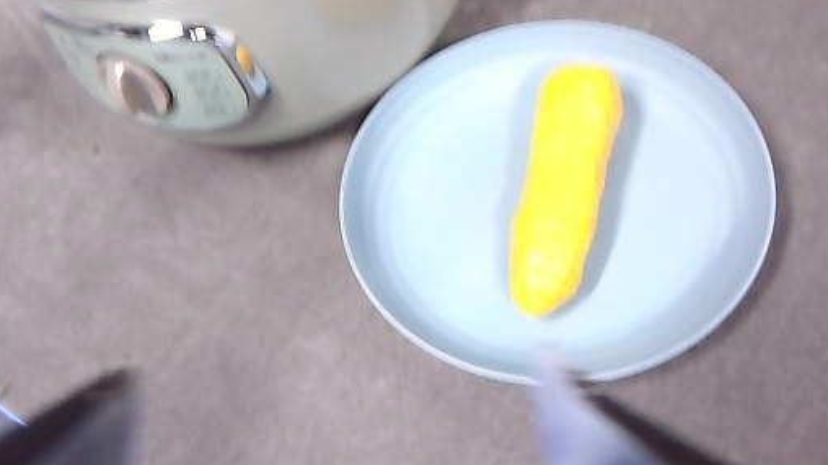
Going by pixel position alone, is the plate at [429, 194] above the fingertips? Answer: yes
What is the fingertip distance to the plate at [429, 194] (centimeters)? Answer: 26.4 centimeters
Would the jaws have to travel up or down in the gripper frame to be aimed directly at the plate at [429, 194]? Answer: down
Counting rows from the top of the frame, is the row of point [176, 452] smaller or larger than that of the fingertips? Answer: larger
